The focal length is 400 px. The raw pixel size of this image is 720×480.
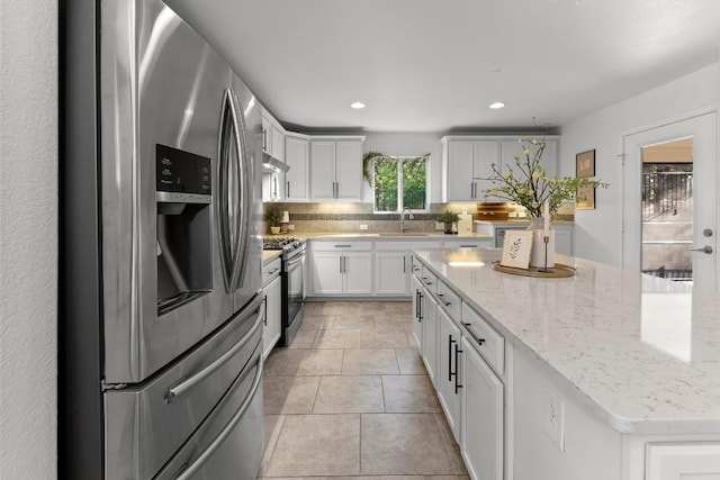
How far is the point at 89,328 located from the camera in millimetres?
897

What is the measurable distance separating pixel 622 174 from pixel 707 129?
3.58ft

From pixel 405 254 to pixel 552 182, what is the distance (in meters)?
3.45

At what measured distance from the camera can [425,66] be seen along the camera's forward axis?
3395mm

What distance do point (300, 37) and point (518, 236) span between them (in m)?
2.04

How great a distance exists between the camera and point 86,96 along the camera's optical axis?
88 centimetres

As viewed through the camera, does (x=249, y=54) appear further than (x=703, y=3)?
Yes

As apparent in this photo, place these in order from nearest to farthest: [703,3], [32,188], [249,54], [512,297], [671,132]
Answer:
[32,188] < [512,297] < [703,3] < [249,54] < [671,132]

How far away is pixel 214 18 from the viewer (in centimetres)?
255

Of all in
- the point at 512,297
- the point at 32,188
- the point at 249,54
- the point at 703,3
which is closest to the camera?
the point at 32,188

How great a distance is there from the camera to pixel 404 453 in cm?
202

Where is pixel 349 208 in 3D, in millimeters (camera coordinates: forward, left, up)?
(6109, 165, 486)

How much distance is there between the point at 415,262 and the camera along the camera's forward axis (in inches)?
129

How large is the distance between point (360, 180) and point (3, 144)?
5.07 metres

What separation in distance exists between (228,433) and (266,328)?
5.66 feet

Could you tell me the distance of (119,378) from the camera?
910mm

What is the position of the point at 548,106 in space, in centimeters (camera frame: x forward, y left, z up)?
(464, -221, 157)

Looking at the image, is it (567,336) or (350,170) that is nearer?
(567,336)

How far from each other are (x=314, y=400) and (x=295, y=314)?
1510 millimetres

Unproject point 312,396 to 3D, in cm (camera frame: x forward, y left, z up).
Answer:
(267, 32, -105)

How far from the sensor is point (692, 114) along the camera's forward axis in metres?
3.48

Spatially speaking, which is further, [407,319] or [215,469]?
[407,319]

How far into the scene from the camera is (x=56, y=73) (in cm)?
86
